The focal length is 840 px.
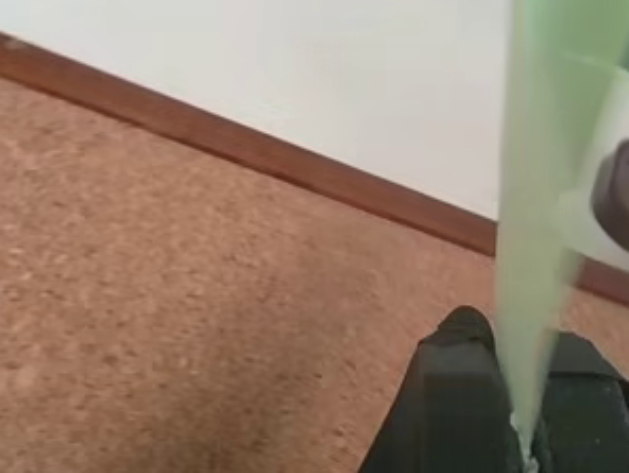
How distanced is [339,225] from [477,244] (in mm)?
47

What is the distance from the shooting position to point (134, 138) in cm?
23.3

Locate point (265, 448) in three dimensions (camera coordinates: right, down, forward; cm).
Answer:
(-0.9, 4.3, 16.9)

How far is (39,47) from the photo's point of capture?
0.244 metres

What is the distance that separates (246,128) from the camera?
0.255 m

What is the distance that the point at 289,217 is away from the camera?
23.3 centimetres

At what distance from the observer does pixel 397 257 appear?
238 millimetres

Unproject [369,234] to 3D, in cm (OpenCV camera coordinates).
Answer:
(1.7, 0.0, 24.1)

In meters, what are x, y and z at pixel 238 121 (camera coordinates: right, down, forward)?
(-0.024, -0.037, 0.280)

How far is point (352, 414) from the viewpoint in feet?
0.607

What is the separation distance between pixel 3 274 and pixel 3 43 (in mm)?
86

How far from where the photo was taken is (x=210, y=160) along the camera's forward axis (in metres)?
0.240

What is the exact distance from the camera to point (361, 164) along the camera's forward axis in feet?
0.949

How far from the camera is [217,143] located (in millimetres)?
244
